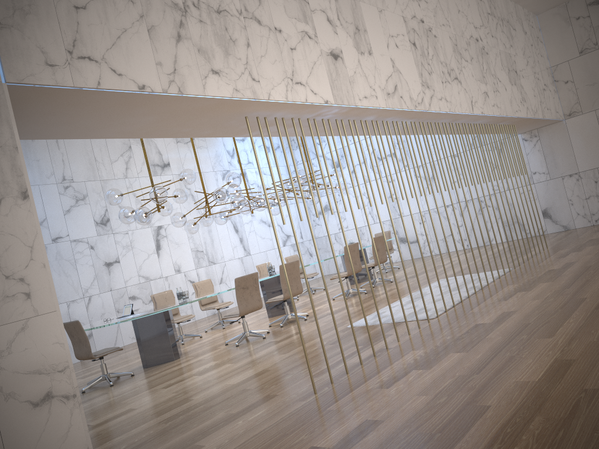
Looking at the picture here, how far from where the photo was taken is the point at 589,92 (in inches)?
452

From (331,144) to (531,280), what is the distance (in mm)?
9834

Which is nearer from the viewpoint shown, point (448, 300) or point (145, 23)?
point (145, 23)

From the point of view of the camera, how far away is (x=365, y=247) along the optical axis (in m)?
11.0

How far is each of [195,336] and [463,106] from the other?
6150 millimetres

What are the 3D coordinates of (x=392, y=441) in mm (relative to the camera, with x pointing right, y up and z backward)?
(555, -1293, -3085)

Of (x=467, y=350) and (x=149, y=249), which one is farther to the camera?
(x=149, y=249)

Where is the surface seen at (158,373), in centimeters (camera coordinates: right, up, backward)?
(-194, -206, -717)

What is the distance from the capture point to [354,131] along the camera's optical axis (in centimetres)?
671

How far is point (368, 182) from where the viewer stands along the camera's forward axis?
15478 mm

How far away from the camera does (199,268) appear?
43.7 ft

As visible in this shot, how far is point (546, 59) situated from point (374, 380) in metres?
10.2

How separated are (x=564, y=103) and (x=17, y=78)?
39.2 ft

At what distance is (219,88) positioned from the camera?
12.9 feet

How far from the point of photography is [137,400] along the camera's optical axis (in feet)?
19.2

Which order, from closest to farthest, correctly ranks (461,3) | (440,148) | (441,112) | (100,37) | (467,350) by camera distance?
(100,37) < (467,350) < (441,112) < (461,3) < (440,148)

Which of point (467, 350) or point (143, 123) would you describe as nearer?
point (143, 123)

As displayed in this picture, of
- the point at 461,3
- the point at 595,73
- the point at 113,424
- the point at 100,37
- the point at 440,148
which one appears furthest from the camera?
the point at 440,148

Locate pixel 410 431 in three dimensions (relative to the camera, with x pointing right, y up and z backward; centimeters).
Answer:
(68, -126, -316)

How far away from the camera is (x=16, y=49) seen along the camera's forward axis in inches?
112

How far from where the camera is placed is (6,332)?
2522 mm

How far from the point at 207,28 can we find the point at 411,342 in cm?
355

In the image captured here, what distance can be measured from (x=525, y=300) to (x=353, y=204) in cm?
1010
